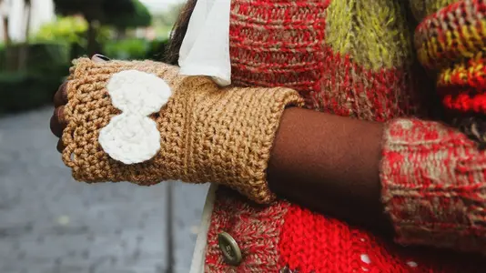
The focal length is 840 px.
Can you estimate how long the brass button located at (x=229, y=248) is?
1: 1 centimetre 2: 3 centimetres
2

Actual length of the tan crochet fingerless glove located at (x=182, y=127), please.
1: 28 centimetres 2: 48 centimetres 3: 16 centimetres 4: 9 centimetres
3

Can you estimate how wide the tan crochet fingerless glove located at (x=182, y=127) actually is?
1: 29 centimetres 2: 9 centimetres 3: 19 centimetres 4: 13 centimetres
2

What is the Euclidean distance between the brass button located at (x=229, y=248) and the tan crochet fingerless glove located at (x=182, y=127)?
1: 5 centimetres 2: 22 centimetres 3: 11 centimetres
3

